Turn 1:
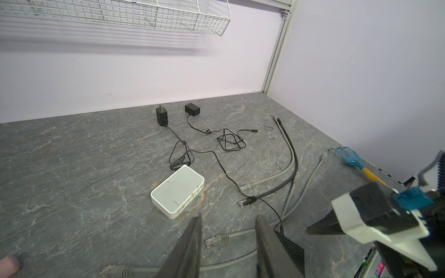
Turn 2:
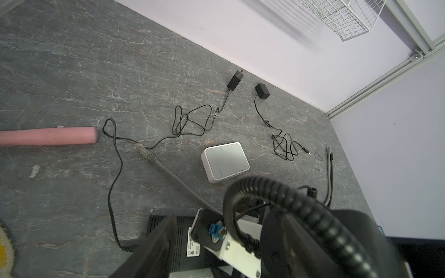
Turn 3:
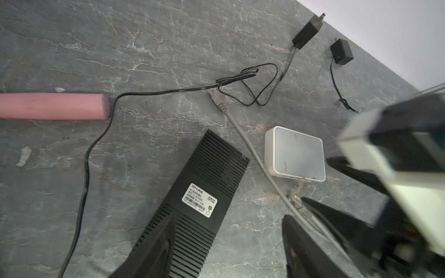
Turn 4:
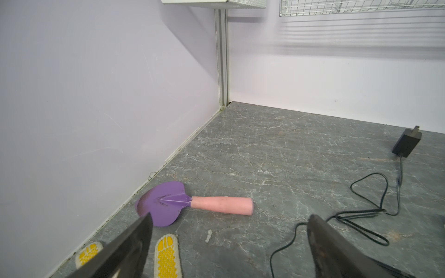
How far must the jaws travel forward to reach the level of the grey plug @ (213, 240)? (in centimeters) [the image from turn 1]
11.8 centimeters
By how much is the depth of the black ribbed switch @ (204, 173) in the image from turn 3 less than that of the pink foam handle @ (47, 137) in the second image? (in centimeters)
3.6 centimeters
